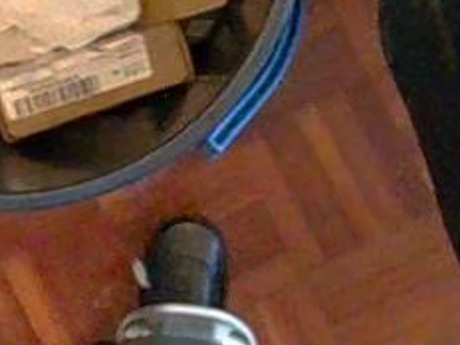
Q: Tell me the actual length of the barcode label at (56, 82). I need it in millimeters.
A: 93 millimetres
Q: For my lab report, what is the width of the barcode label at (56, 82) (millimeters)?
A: 31 millimetres
